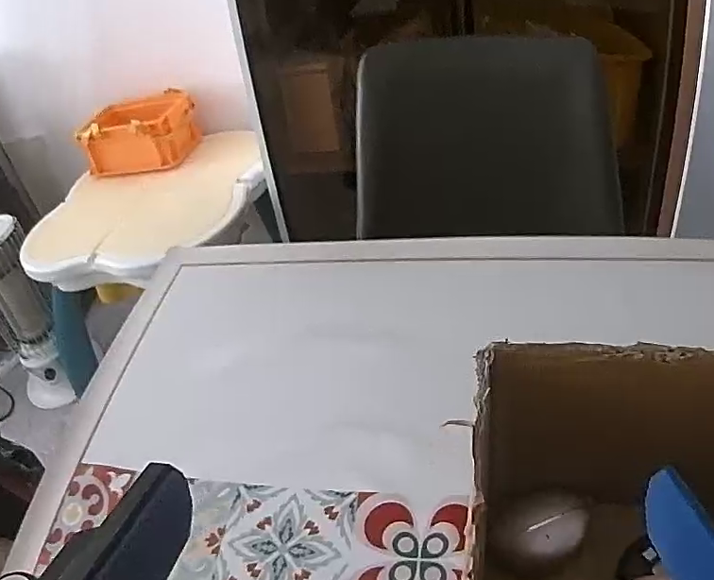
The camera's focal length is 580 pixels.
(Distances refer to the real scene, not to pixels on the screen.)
- Euclidean the point at 98,328–the point at 159,9: 0.85 metres.
- camera distance the point at 98,328 minus the point at 474,338: 0.94 metres.
- the point at 658,140/the point at 159,9 farther from lens: The point at 159,9.
- extra depth of the point at 161,15 over the point at 631,259: 0.83 metres.
- direct distance the point at 161,15–the point at 474,338: 1.32 metres.
- estimated depth of the point at 559,403: 0.28 metres.
